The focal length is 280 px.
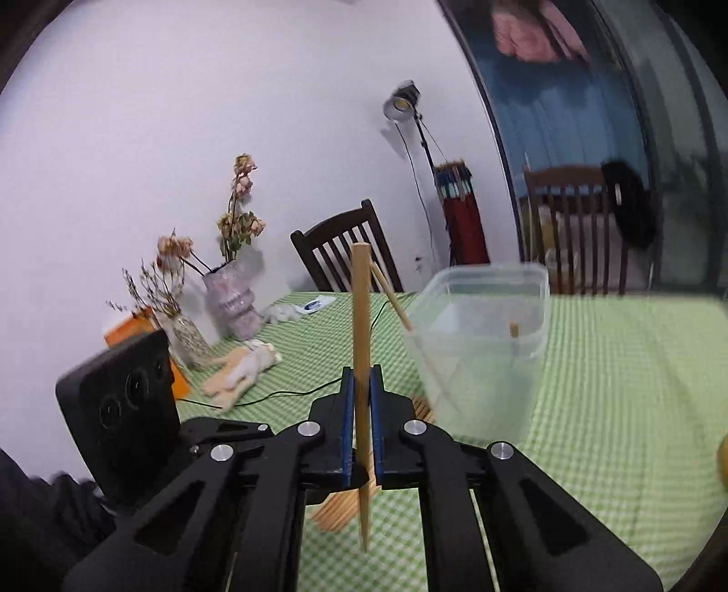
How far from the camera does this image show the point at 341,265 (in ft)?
3.48

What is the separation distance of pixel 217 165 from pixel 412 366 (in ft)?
3.02

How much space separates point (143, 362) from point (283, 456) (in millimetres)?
101

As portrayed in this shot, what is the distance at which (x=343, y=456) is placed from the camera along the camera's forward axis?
7.0cm

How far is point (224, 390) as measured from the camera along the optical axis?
22.90 inches

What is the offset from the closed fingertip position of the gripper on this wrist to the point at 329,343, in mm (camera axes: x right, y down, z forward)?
(-77, 61, 525)

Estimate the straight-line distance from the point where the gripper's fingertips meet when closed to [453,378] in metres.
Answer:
0.18

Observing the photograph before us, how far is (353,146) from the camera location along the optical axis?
1.35m

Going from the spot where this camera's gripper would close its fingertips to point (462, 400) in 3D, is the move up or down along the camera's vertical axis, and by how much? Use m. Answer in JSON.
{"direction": "down", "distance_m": 0.073}

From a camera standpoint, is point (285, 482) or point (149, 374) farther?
point (149, 374)

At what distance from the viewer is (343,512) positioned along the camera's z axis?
27.2 cm

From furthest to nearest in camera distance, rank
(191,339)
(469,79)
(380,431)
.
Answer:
(469,79) > (191,339) > (380,431)

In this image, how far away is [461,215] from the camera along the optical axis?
1557mm

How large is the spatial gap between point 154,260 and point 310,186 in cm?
73.2

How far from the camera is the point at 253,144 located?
0.93 meters

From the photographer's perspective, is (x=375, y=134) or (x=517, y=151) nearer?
(x=375, y=134)

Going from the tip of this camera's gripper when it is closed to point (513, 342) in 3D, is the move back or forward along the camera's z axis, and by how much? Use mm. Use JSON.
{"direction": "forward", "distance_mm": 74}

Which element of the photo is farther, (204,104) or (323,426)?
(204,104)

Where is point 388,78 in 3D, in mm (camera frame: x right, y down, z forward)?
(177, -1497, 1431)

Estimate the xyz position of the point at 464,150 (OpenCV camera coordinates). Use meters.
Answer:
(0.648, -0.951, 1.499)

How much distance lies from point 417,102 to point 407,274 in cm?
114.2

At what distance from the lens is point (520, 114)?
2.03 meters

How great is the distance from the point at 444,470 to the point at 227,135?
1.15m

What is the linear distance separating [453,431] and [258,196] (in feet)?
3.30

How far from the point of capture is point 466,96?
1.30 m

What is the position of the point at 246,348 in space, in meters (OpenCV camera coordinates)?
(-0.306, 0.123, 0.693)

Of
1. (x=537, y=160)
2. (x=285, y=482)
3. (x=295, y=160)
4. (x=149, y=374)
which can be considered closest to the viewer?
(x=285, y=482)
